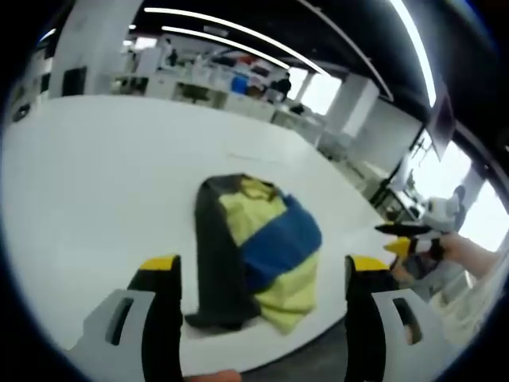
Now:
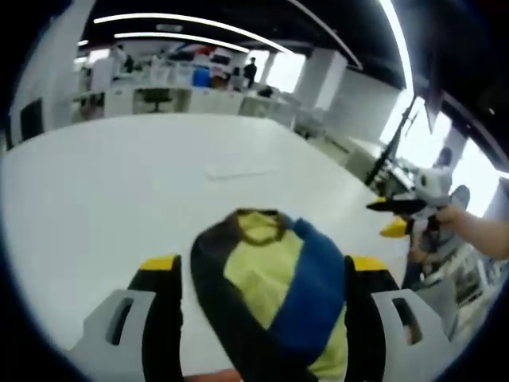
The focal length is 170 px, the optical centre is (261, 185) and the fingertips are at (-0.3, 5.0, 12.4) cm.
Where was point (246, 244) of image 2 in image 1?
[242, 195]
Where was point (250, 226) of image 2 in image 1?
[249, 186]
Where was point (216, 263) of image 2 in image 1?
[217, 194]
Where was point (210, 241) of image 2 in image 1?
[217, 182]
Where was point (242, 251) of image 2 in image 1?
[237, 197]
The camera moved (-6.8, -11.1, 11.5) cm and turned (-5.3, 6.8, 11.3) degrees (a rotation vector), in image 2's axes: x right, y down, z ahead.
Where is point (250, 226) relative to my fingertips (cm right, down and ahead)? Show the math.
In image 1: (249, 186)
Lens distortion: small
With the camera's turn undone = (249, 186) rotated by (5.3, -6.8, -11.3) degrees = (227, 175)
Shift in y = 175 - 226 = -51 px
Pixels from centre = 175 - 185 = -10 px
Depth = (focal length * move down - pixels from centre * move ahead) / shift = (170 * (-11.1) - (-10) * 11.5) / (-51) = (-1887 - (-115)) / (-51) = -1772 / (-51) = 34.7 cm
Right of the camera ~ -2.4 cm
Down from the camera ~ 8.5 cm
From the fingertips = (right, down, depth) - fingertips = (-2.4, 8.5, 34.7) - (-0.3, 5.0, 12.4) = (-2.1, 3.5, 22.3) cm
Would closing now pinch that exact spot? no
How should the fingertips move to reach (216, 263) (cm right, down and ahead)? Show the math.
In image 1: (217, 194)
Lens distortion: too large to triangulate
Depth ~ 22.9 cm
Right of the camera ~ -6.7 cm
Down from the camera ~ 11.5 cm
From the fingertips = (right, down, depth) - fingertips = (-6.7, 11.5, 22.9) - (-0.3, 5.0, 12.4) = (-6.4, 6.5, 10.5) cm
Would closing now pinch that exact spot? no
